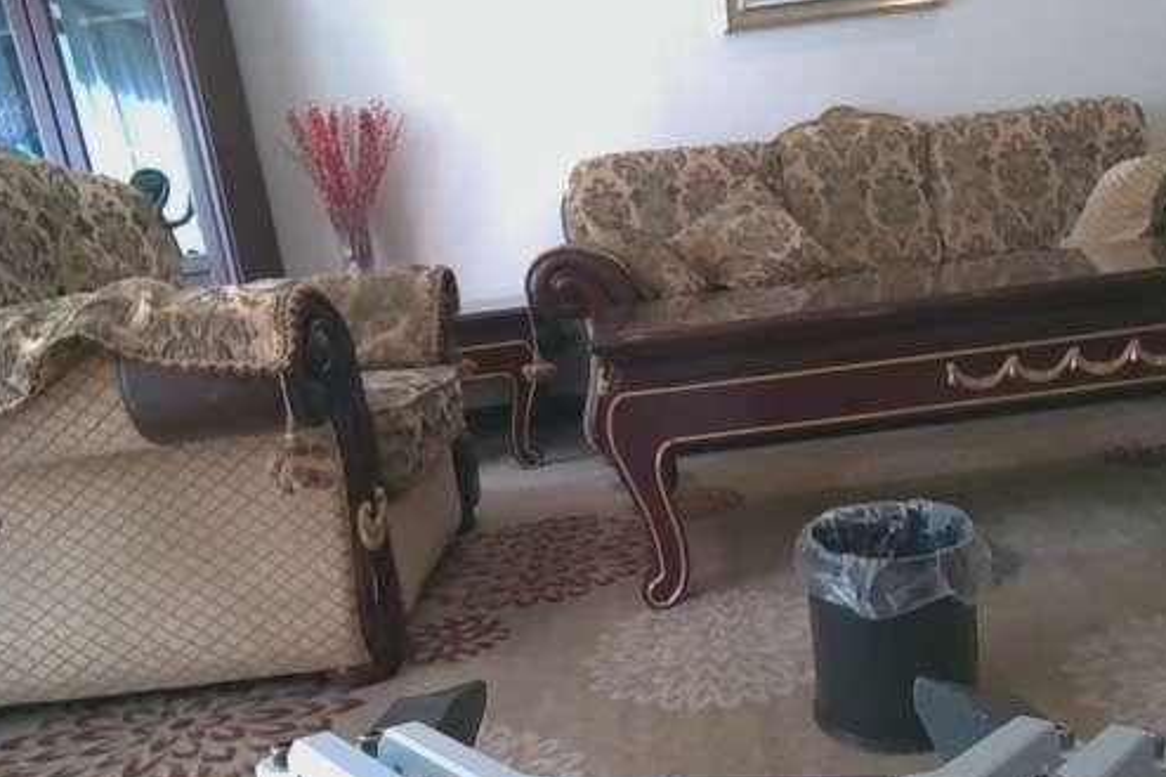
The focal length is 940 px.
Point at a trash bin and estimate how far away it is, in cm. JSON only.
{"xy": [891, 572], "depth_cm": 111.6}
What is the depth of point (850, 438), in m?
2.820
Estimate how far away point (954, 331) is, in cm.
162.8
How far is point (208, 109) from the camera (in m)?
3.112
